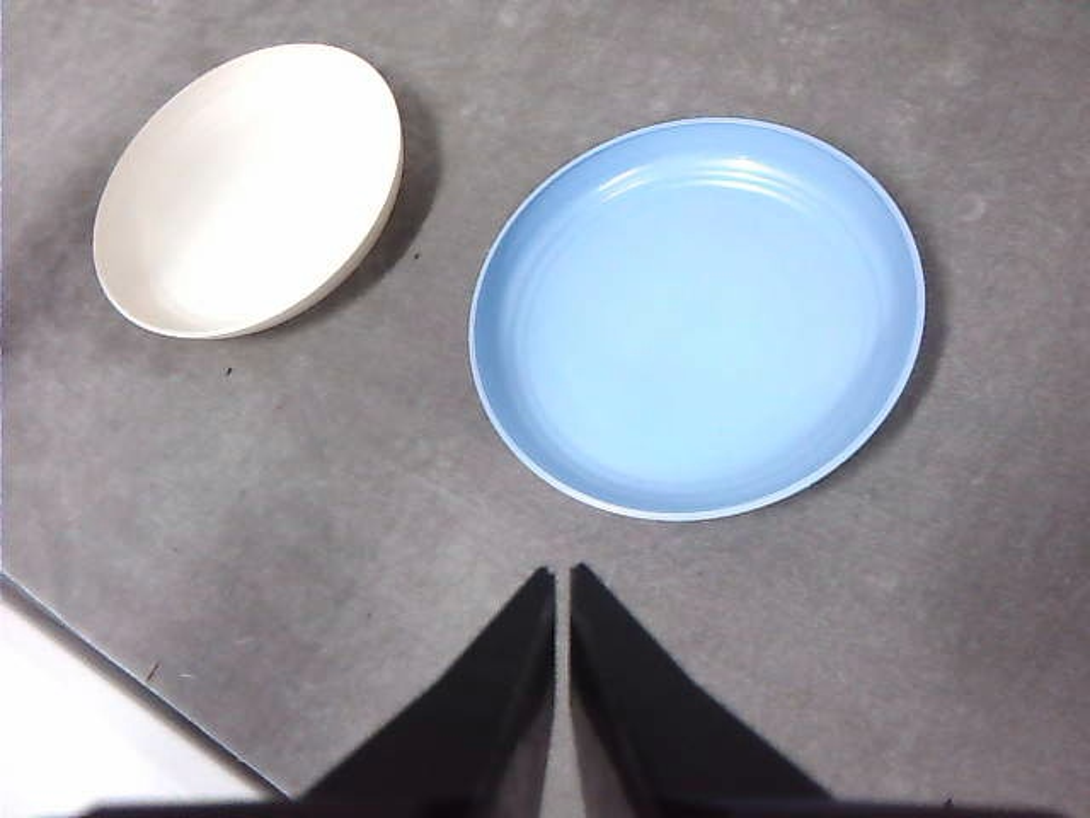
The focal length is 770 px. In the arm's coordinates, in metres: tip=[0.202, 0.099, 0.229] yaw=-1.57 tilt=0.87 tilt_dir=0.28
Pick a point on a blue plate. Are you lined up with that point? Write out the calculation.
Blue plate: at (699, 314)
Where the gripper would land if lowered vertically: (719, 709)
Error right in the image ≈ 0.007 m, after correcting for the viewing angle (in raw pixels, the point is left of the landing spot)
Error up in the image ≈ 0.171 m
Image right, in the arm's axes = (cos(yaw), sin(yaw)) = (cos(-1.57), sin(-1.57)) = (0.001, -1.000)
Image up, in the arm's axes = (-sin(yaw), cos(yaw)) = (1.000, 0.001)
Move = error right * image right + error up * image up = 0.007 * (0.001, -1.000) + 0.171 * (1.000, 0.001) = (0.171, -0.007) m
Target = tip + move = (0.202, 0.099) + (0.171, -0.007) = (0.373, 0.092) m
Length of the move = sqrt(0.171^2 + (-0.007)^2) = 0.171 m
Lined up (within 0.02 m)? 0.171 >= 0.02, so no
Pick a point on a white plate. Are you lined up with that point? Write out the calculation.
White plate: at (251, 195)
Where the gripper would land if lowered vertically: (719, 709)
Error right in the image ≈ -0.250 m
Error up in the image ≈ 0.290 m
Image right, in the arm's axes = (cos(yaw), sin(yaw)) = (cos(-1.57), sin(-1.57)) = (0.001, -1.000)
Image up, in the arm's axes = (-sin(yaw), cos(yaw)) = (1.000, 0.001)
Move = error right * image right + error up * image up = -0.250 * (0.001, -1.000) + 0.290 * (1.000, 0.001) = (0.290, 0.250) m
Target = tip + move = (0.202, 0.099) + (0.290, 0.250) = (0.492, 0.349) m
Length of the move = sqrt(0.290^2 + 0.250^2) = 0.383 m
Lined up (within 0.02 m)? 0.383 >= 0.02, so no
